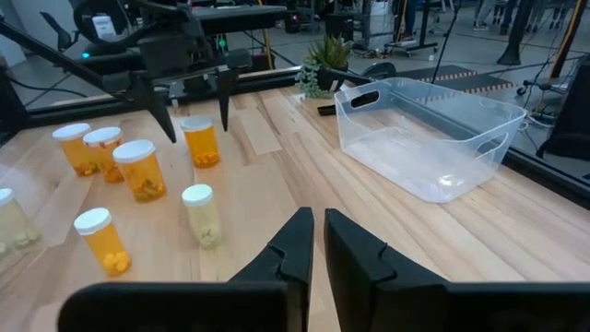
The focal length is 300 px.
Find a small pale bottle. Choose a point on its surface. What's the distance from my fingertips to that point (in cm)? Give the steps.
Where the fingertips would meet: at (321, 218), depth ≈ 10.9 cm
Small pale bottle: at (197, 194), depth ≈ 27.5 cm
Ahead = object depth − fingertip depth = 27.5 − 10.9 = 16.6 cm
Right of the fingertips ≈ -9.8 cm
Down from the fingertips ≈ 0.6 cm
Total distance = √(ahead² + right² + down²) = √(16.6² + (-9.8)² + 0.6²) = 19.3 cm
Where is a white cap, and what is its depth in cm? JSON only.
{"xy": [93, 220], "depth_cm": 25.1}
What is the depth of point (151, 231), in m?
0.326
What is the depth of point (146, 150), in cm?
34.6
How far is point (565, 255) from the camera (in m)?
0.265
